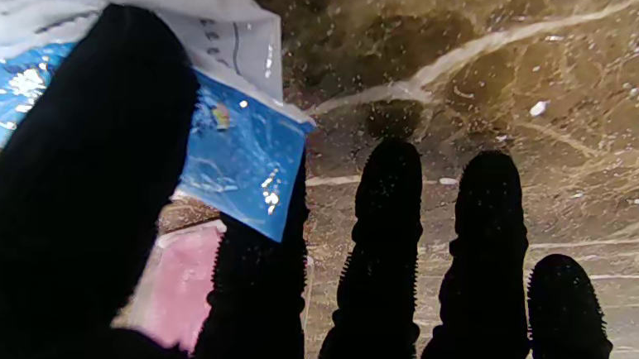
Tell me how far into the scene the point at (319, 39) sits, measured from the camera. A rough figure will do.
=> 4 inches.
how far away is the point at (556, 11) from the camera in this shot
A rough figure will do.
=> 4 inches.
Say whether the point at (628, 312) is located less than 20 inches from the camera that shot this. (yes/no)
=> Yes.
depth from camera for the point at (467, 94)
A rough figure will do.
=> 5 inches.
what depth is the point at (638, 53) at
A rough figure will do.
=> 4 inches.
